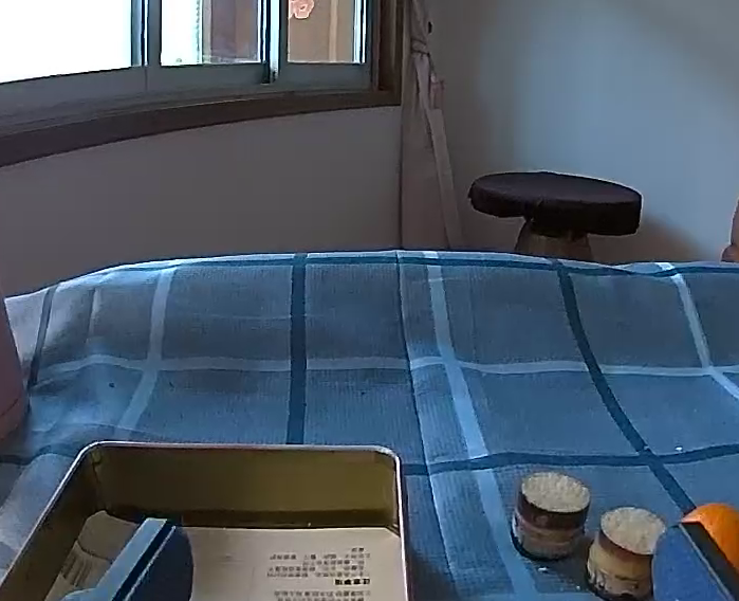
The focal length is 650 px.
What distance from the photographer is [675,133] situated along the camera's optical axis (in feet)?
7.657

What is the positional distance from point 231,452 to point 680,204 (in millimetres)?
2540

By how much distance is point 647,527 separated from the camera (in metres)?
0.251

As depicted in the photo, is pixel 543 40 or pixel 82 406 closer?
pixel 82 406

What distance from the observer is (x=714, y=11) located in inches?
82.44

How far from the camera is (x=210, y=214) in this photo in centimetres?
166.3

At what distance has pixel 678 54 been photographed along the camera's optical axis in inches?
87.75

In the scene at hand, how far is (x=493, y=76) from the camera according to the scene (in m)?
2.609

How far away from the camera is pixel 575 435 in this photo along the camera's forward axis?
372 millimetres

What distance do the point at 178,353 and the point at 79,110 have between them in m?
1.050

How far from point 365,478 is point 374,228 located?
2.256 meters

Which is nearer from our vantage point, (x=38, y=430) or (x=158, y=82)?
(x=38, y=430)

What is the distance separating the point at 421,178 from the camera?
101.79 inches

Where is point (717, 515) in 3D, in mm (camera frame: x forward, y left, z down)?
(234, -145, 89)

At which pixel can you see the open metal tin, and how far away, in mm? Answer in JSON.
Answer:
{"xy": [244, 456], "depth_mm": 286}

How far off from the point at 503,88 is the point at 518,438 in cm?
249.0

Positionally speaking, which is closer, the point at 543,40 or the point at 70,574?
the point at 70,574

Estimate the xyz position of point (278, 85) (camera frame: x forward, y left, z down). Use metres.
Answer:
(1.920, 0.285, -0.663)
